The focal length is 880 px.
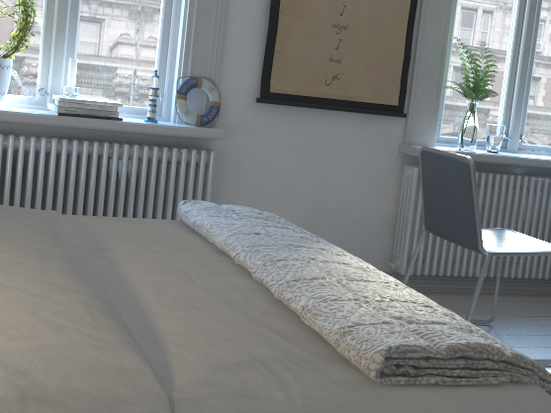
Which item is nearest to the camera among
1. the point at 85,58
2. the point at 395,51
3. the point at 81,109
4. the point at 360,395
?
the point at 360,395

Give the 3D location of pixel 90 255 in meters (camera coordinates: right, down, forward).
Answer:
(-0.44, 0.11, 2.10)

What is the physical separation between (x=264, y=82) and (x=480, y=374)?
2.77 metres

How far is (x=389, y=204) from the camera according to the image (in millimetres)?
4458

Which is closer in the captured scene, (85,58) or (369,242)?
(85,58)

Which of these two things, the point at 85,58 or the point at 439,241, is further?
the point at 439,241

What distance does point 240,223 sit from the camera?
2394 millimetres

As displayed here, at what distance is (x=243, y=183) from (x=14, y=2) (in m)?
1.31

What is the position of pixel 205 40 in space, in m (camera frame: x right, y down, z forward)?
(-0.32, -0.76, 3.98)

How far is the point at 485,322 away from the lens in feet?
13.1

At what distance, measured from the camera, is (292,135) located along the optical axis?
13.8 feet

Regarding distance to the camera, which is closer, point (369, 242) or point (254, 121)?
point (254, 121)

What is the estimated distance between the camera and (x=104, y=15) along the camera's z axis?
3959 mm

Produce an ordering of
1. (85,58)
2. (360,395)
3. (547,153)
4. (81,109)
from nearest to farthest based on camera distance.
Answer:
1. (360,395)
2. (81,109)
3. (85,58)
4. (547,153)

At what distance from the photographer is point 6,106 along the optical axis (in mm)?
3845

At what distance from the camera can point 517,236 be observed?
3.73 meters

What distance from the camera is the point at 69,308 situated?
150 centimetres

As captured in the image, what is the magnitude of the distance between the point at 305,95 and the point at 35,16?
1.27 m

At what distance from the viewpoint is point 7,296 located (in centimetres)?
150

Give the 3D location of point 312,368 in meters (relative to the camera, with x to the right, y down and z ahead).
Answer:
(0.06, 0.27, 1.47)

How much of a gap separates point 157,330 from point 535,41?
145 inches

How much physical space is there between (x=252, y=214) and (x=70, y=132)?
60.7 inches

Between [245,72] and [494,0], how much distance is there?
147 cm
